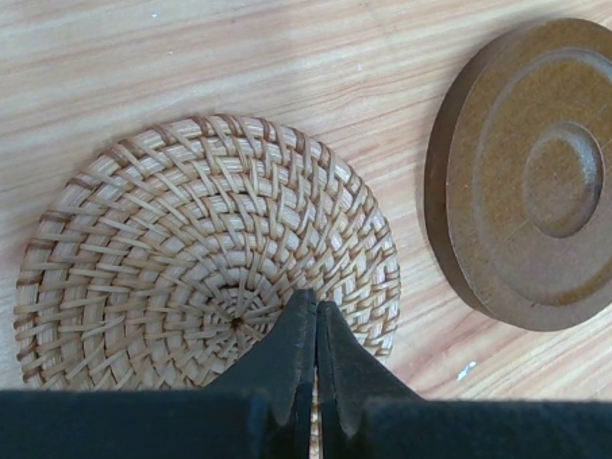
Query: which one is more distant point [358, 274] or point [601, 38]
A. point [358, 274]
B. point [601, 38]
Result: B. point [601, 38]
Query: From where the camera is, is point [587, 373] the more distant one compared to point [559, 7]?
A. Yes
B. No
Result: A. Yes
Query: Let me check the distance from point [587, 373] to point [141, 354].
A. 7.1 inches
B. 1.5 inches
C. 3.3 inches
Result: A. 7.1 inches
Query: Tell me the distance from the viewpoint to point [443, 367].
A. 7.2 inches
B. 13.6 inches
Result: A. 7.2 inches
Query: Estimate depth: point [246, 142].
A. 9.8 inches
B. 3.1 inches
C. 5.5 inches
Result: C. 5.5 inches
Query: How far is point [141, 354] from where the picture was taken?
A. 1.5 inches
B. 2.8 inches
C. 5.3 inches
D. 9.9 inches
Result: C. 5.3 inches
